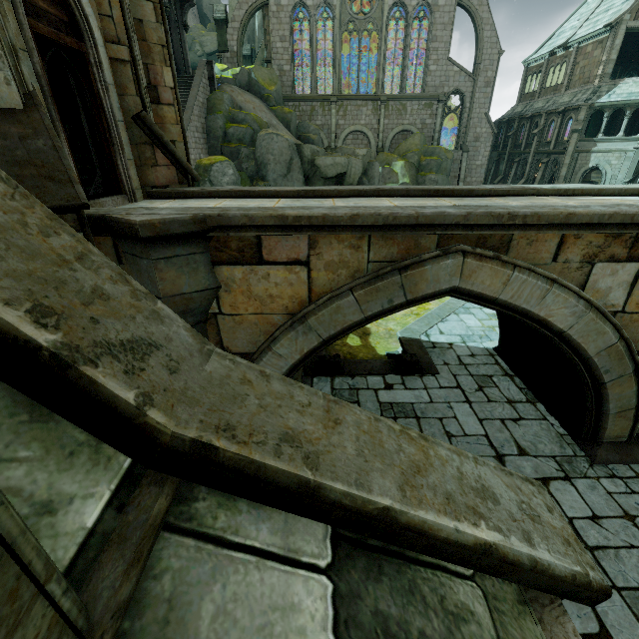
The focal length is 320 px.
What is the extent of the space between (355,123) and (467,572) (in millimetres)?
37722

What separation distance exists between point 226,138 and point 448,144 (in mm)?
23418

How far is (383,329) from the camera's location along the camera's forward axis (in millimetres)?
13797

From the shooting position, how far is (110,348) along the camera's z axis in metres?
1.10

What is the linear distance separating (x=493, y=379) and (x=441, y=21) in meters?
35.7

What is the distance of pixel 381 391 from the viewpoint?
28.7ft

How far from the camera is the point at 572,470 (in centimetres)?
655

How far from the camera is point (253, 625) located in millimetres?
950

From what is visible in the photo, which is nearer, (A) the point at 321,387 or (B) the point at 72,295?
(B) the point at 72,295

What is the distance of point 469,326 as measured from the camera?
11.9 meters

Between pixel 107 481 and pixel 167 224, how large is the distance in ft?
13.8

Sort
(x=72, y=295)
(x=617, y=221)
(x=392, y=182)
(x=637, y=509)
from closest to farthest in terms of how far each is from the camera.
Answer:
1. (x=72, y=295)
2. (x=617, y=221)
3. (x=637, y=509)
4. (x=392, y=182)

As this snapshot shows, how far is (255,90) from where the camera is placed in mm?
28641

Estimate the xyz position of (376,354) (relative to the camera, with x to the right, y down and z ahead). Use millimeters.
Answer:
(2139, 1321, 11906)

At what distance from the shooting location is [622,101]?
84.8 ft

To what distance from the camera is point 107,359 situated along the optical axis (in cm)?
107

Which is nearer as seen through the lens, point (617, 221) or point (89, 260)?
point (89, 260)

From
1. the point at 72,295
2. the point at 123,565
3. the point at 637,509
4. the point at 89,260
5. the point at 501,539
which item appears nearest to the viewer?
the point at 123,565

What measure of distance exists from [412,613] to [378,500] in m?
0.41

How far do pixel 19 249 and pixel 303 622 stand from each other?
1.53 meters

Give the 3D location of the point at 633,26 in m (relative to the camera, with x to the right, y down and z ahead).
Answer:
(24.97, -23.30, 25.41)

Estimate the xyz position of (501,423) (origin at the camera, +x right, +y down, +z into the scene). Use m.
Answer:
(4.39, 2.51, 7.69)
